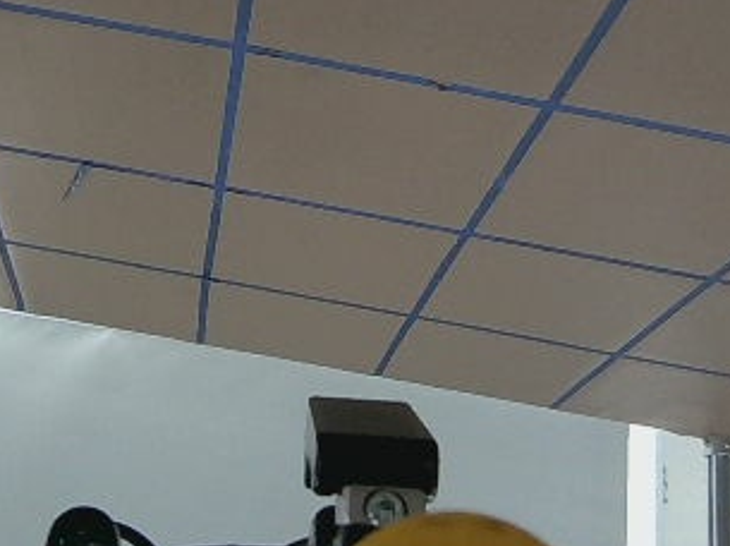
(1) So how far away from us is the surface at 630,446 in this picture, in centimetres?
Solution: 186.1 cm
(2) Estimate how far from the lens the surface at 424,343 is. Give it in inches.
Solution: 53.8 in
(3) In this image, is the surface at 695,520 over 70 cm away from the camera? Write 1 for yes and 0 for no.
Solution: 1
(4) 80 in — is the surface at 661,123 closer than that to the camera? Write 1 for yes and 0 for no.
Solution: 1
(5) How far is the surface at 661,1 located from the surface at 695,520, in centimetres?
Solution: 117.8 cm
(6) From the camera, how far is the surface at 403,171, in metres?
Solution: 0.971 m
